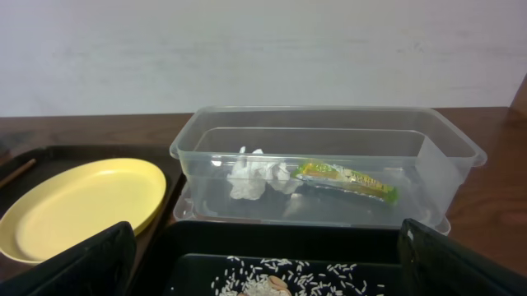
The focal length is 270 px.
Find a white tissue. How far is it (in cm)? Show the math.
Pixel: (251, 173)
Endpoints: (227, 178), (289, 178)
Span in pixels = 289 − 227 = 62 px
True span ≈ 6.7 cm
Depth = focal length × true span / span in pixels = 270 × 6.7 / 62 = 29.2 cm
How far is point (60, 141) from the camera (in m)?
0.52
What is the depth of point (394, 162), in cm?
28.2
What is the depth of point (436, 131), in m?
0.32
